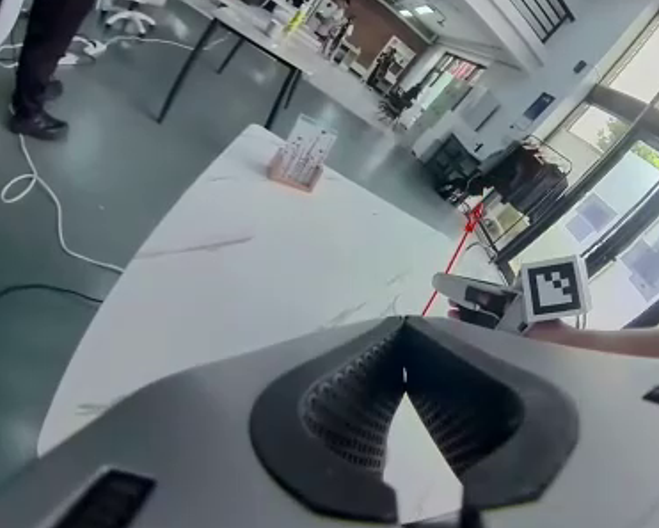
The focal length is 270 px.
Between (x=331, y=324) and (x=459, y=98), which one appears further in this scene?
(x=459, y=98)

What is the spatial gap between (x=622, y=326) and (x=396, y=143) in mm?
3989

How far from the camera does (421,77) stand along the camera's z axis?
4.459 m

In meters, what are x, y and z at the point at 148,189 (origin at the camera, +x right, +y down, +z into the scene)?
(-0.926, -0.318, 1.263)

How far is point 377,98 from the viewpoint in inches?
187.88

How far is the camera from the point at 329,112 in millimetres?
3156

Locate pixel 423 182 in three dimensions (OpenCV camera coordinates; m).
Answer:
(1.333, -1.145, 3.557)

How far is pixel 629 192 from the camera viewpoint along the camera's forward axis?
1.626 metres

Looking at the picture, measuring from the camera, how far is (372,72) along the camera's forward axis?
15.904 ft

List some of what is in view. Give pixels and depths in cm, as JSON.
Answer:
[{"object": "small orange-based rack", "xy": [297, 155], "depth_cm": 52.6}]

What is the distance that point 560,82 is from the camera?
217.4 centimetres

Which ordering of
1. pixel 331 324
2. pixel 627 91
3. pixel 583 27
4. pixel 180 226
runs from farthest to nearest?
1. pixel 583 27
2. pixel 627 91
3. pixel 331 324
4. pixel 180 226

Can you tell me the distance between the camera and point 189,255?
36.0cm

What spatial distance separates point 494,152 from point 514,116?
678 mm

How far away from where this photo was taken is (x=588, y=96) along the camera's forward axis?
198.7cm

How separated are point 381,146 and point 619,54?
3733mm

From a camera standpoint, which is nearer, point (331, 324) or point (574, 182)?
point (331, 324)

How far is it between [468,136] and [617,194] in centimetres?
232.4
